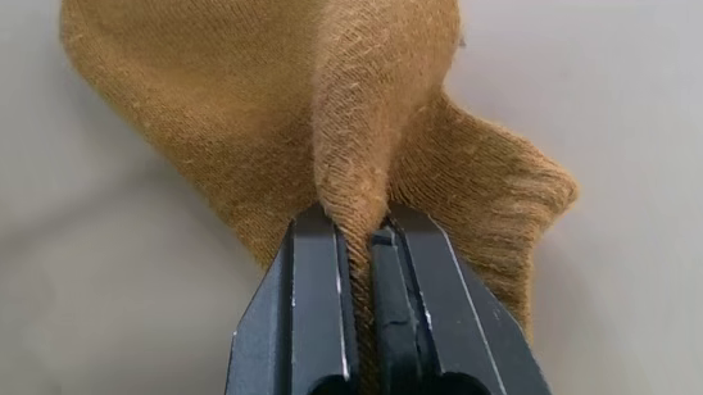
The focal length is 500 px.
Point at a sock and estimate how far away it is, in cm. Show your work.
Location: (275, 39)
Edges: (220, 216), (453, 51)
Size in the image = √((453 - 220)² + (216 - 51)²) = 286 px
Actual size ≈ 5.7 cm
Distance from the camera = focal length · actual size / size in the image = 500 · 5.7 / 286 = 10.0 cm
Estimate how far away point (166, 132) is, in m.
0.102
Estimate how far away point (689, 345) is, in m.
0.094
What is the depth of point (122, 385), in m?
0.092
